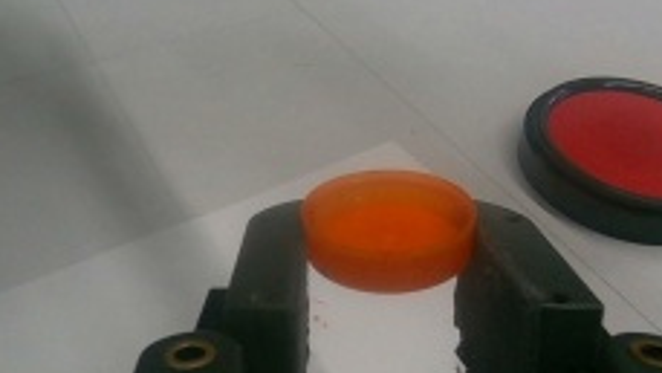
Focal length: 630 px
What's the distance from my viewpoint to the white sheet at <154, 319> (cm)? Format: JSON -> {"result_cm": 15.8}
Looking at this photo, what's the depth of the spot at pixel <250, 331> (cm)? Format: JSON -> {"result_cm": 7.1}
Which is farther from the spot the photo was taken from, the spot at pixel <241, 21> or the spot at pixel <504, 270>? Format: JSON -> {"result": "spot at pixel <241, 21>"}
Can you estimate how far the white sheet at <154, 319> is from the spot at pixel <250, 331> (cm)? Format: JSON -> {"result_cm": 9.6}
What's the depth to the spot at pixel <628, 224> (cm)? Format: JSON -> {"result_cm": 17.9}
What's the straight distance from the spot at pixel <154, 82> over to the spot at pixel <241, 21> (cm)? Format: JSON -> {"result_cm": 5.3}
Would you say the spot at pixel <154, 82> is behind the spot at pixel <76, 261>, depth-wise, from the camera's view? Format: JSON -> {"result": true}
